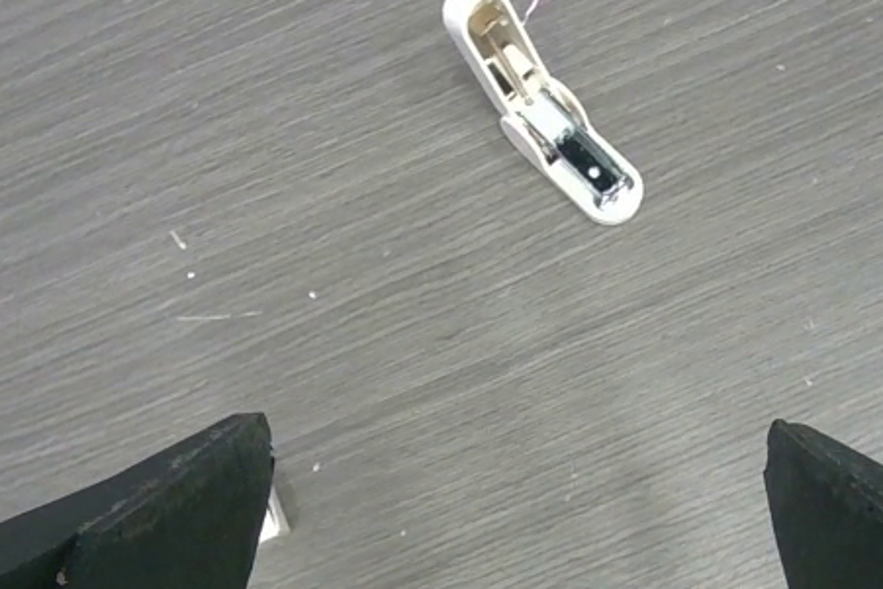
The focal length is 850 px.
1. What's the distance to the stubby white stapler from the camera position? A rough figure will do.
14 inches
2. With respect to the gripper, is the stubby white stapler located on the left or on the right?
Right
